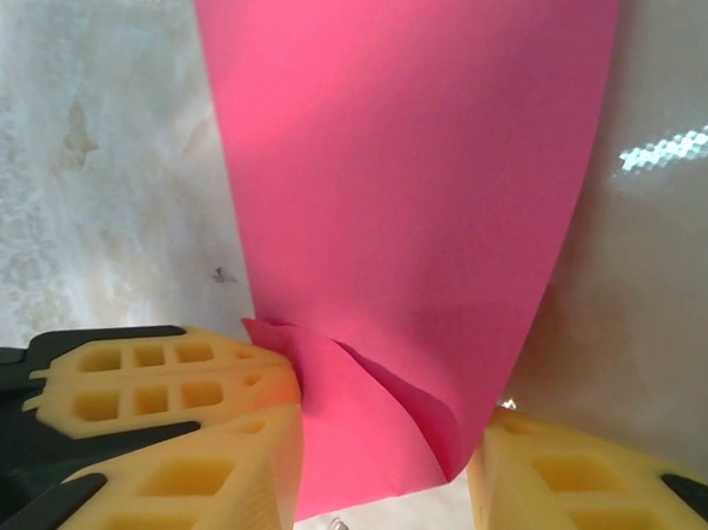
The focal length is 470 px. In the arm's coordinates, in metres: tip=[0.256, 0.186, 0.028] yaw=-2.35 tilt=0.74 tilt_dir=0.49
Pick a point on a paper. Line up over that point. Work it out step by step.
Paper: pixel (407, 103)
Where the gripper would land: (429, 395)
Offset right in the image ≈ -0.006 m
Offset up in the image ≈ 0.063 m
Image right, in the arm's axes = (cos(yaw), sin(yaw)) = (cos(-2.35), sin(-2.35)) = (-0.703, -0.711)
Image up, in the arm's axes = (-sin(yaw), cos(yaw)) = (0.711, -0.703)
Move = offset right · image right + offset up · image up = -0.006 · (-0.703, -0.711) + 0.063 · (0.711, -0.703) = (0.049, -0.040) m
Target = tip + move = (0.256, 0.186) + (0.049, -0.040) = (0.305, 0.146) m
Length of the move = √(0.049² + (-0.040)²) = 0.063 m
Already lined up (within 0.02 m)? 0.063 ≥ 0.02, so no
